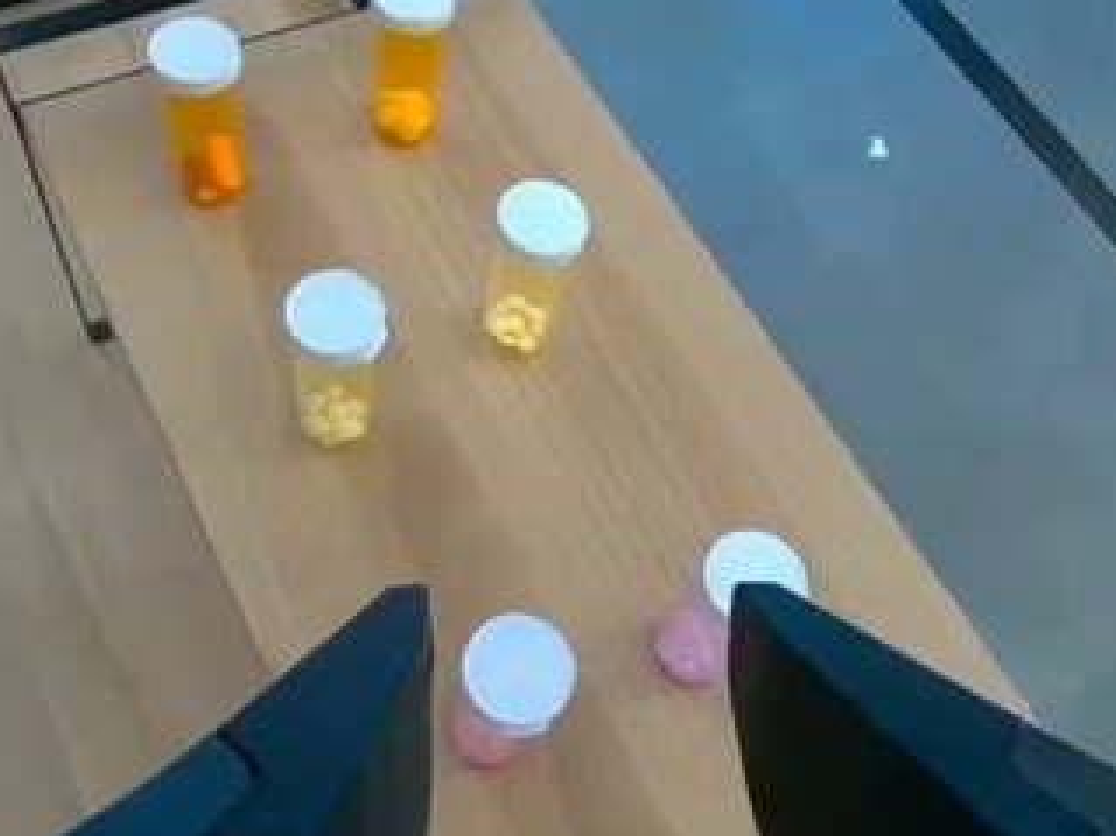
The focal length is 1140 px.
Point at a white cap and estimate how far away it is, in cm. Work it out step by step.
Pixel: (519, 666)
Opposite edges: (478, 630), (560, 712)
Span in the image = √((560 − 478)² + (712 − 630)²) = 116 px
Actual span ≈ 2.6 cm
Distance from the camera = focal length × actual span / span in the image = 1140 × 2.6 / 116 = 25.6 cm
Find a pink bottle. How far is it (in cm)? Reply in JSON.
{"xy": [753, 554], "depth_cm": 28.2}
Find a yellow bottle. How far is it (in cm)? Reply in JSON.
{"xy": [194, 47], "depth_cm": 33.6}
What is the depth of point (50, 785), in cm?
43.1
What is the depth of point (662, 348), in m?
0.380
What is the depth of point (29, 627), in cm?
45.7
